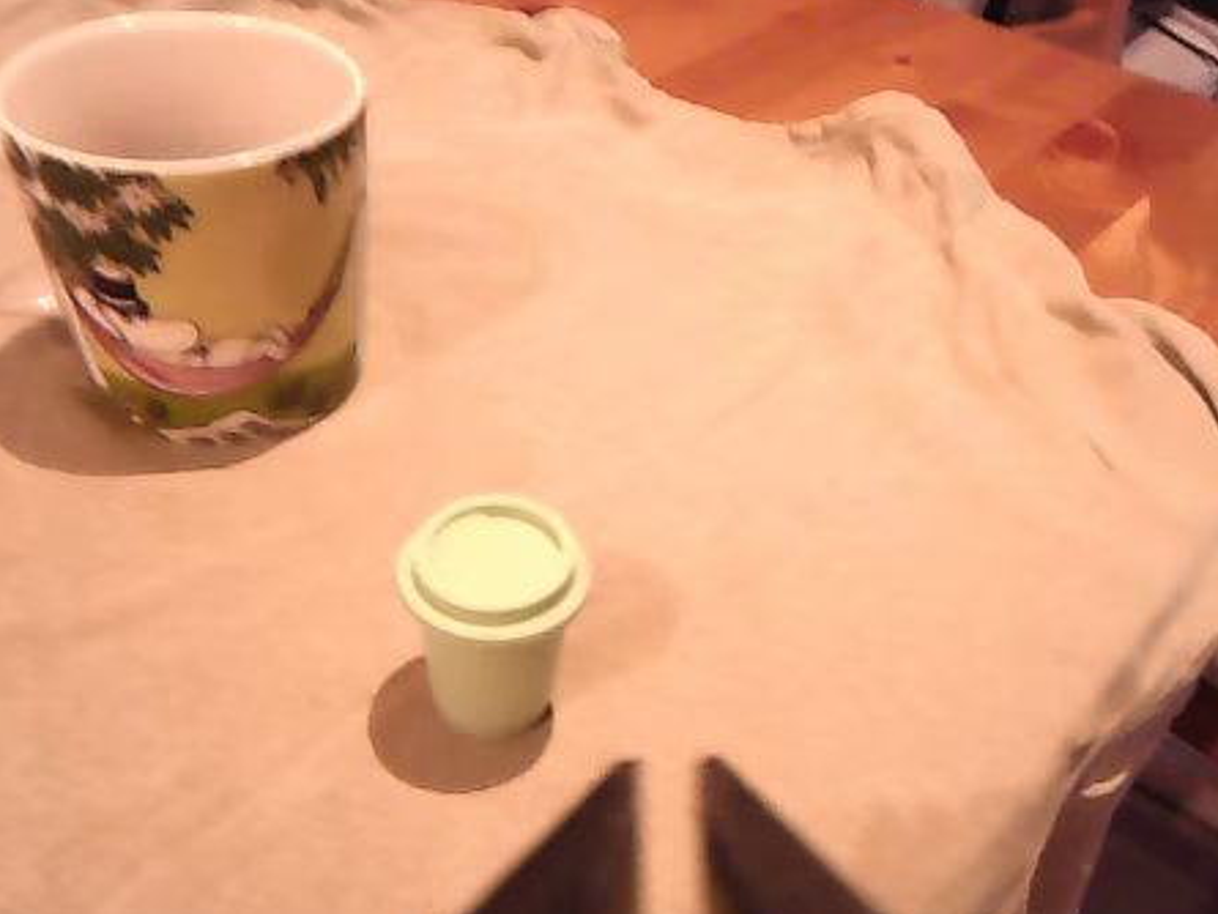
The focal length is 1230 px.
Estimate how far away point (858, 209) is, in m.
0.40
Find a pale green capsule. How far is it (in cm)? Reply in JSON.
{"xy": [491, 608], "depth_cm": 22.1}
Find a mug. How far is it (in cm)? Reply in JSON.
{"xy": [201, 214], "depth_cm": 26.1}
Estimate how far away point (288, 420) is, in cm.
31.1
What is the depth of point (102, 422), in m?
0.31
